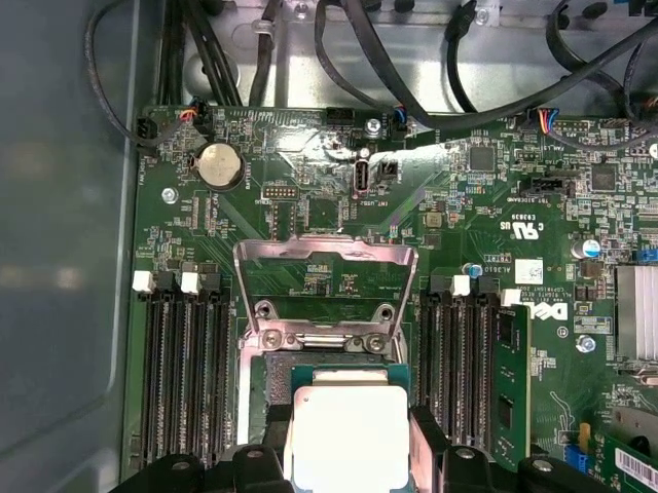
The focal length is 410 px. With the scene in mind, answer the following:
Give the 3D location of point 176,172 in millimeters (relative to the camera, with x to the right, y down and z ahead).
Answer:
(-71, -37, 192)

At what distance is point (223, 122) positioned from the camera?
193 millimetres

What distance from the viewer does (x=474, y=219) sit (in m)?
0.190

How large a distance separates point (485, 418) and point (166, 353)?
0.147 m

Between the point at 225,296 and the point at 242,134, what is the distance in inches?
3.02

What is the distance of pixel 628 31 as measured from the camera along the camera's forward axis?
0.211m

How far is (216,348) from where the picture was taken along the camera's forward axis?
0.184 meters

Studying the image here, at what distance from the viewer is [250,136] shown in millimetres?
193

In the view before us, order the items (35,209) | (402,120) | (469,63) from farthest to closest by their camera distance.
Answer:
(469,63)
(402,120)
(35,209)

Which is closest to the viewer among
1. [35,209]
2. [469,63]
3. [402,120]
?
[35,209]

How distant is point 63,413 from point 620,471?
209mm

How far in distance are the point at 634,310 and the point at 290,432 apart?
158 millimetres

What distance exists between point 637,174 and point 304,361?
0.179 metres

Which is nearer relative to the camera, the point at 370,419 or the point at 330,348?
the point at 370,419

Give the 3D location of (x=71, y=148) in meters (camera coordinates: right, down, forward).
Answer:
(-0.093, -0.037, 0.147)

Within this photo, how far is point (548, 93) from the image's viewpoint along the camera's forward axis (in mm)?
182

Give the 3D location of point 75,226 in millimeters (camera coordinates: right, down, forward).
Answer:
(-93, -9, 150)

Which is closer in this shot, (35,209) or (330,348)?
(35,209)

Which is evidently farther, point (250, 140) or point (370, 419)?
point (250, 140)

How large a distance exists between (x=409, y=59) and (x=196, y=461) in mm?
201

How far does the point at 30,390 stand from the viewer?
130 millimetres

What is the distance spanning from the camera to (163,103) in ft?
0.674

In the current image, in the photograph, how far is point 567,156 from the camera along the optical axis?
19.2cm
